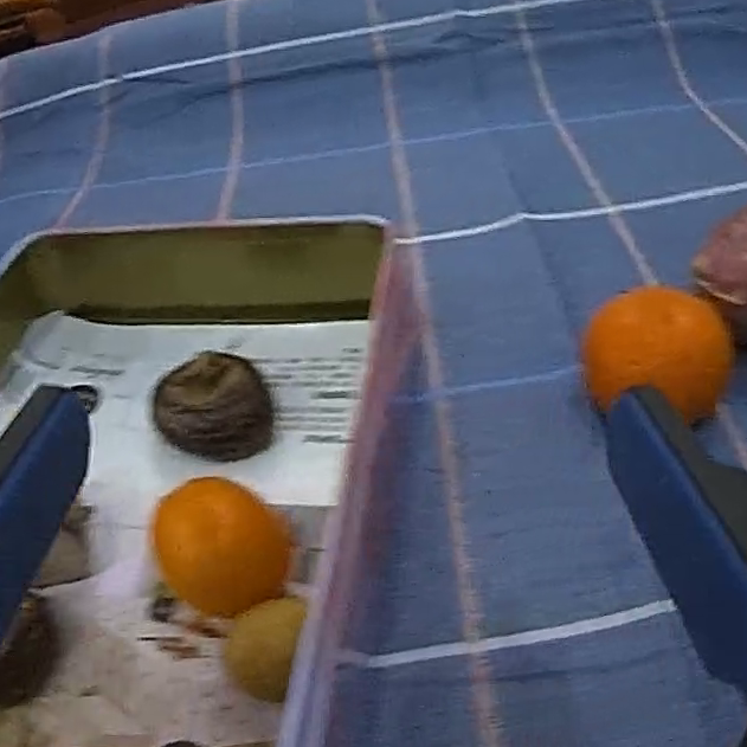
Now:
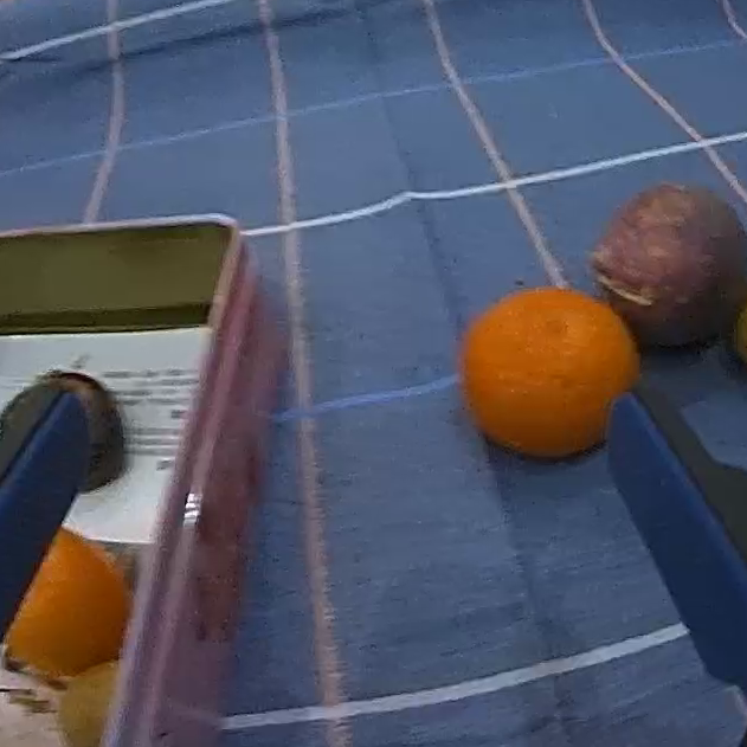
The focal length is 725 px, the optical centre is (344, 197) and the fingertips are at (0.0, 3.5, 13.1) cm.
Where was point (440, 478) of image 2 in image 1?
[564, 450]
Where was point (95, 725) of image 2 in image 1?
[269, 665]
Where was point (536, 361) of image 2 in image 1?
[653, 344]
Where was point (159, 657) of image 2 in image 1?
[337, 602]
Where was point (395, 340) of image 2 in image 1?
[517, 336]
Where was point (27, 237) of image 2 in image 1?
[180, 230]
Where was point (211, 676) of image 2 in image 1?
[357, 621]
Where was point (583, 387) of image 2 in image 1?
[691, 367]
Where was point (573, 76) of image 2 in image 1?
[662, 118]
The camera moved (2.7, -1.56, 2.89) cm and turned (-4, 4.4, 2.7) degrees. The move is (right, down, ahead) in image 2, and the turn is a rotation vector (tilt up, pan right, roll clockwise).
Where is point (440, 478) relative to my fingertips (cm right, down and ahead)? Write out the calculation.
Match in image 1: (564, 450)
Lens distortion: noticeable, but triangulation still works here
With the camera's turn undone = (564, 450) rotated by (4, -4.4, -2.7) degrees = (511, 381)
Shift in y = 381 − 478 = -97 px
Pixels from centre = 381 − 197 = 184 px
Depth = (focal length × move down − pixels from centre × move ahead) / shift = (725 × (-1.56) − 184 × 2.89) / (-97) = (-1131 − 531.76) / (-97) = -1662.76 / (-97) = 17.1 cm
Right of the camera ≈ 2.4 cm
Down from the camera ≈ 7.1 cm
From the fingertips = (right, down, depth) − fingertips = (2.4, 7.1, 17.1) − (0.0, 3.5, 13.1) = (2.4, 3.6, 4.0) cm
Would the fingertips close on that exact spot? no
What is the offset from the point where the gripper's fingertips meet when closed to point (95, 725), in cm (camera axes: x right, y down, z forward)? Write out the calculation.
Match in image 1: (269, 665)
Lens distortion: too large to triangulate
Depth ≈ 11.3 cm
Right of the camera ≈ -5.1 cm
Down from the camera ≈ 10.8 cm
From the fingertips = (right, down, depth) − fingertips = (-5.1, 10.8, 11.3) − (0.0, 3.5, 13.1) = (-5.1, 7.3, -1.8) cm
Would the fingertips close on that exact spot? no
